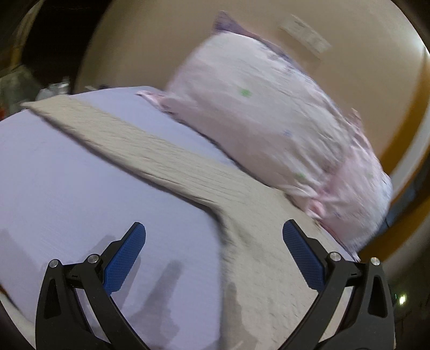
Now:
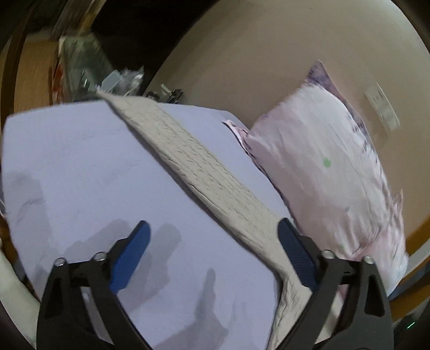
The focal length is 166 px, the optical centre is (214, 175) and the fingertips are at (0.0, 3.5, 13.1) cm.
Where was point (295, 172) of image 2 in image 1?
[213, 112]
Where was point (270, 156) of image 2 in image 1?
[185, 106]
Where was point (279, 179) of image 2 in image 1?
[202, 125]
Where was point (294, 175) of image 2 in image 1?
[214, 115]
